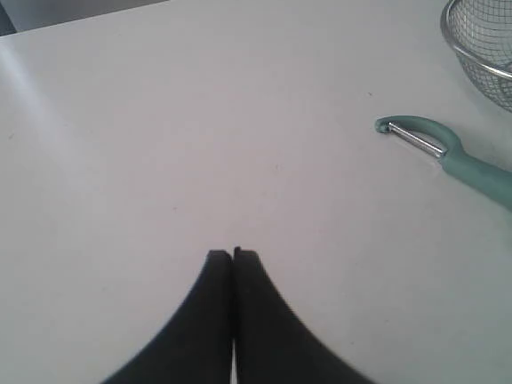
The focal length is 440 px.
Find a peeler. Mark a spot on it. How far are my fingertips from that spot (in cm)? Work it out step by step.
Where the fingertips would meet: at (232, 281), depth ≈ 12.0 cm
Peeler: at (450, 154), depth ≈ 31.9 cm
Ahead = object depth - fingertip depth = 31.9 - 12.0 = 19.9 cm
Right of the fingertips ≈ 16.0 cm
Down from the fingertips ≈ -4.0 cm
Straight-line distance = √(ahead² + right² + down²) = √(19.9² + 16.0² + (-4.0)²) = 25.8 cm
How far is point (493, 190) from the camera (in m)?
0.287
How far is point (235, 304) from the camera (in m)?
0.090
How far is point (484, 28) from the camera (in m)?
0.408
